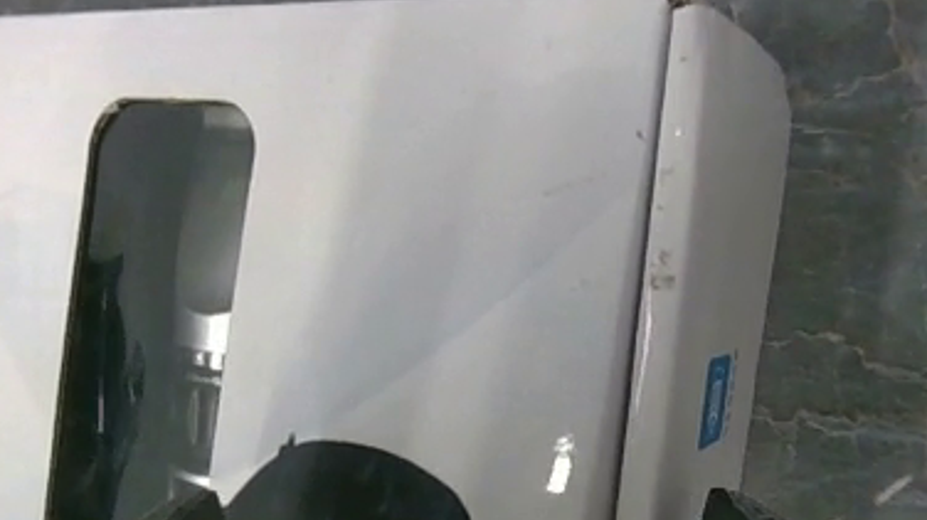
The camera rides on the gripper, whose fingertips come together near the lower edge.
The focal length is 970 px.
Relative to the gripper, how far over to the left or right is the box at pixel 405,274? I need it in inches.

0.3 inches to the left or so.

Compute the distance along the gripper's forward axis from the finger tips to the box at pixel 405,274. I need it in inches.

Still 1.3 inches.

